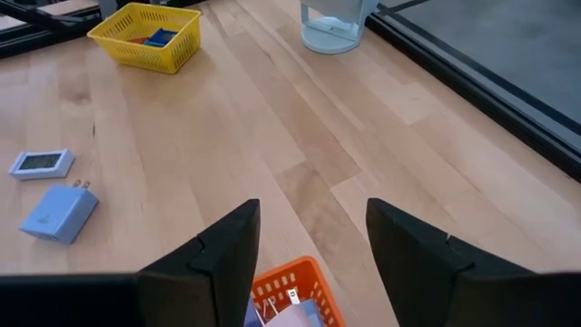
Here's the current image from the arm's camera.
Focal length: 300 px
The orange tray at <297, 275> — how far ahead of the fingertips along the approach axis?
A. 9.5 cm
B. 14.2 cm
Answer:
A.
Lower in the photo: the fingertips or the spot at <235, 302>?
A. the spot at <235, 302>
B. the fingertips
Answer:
A.
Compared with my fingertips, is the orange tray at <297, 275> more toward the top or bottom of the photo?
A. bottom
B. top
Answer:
A.
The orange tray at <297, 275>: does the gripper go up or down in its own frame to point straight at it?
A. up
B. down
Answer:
B.
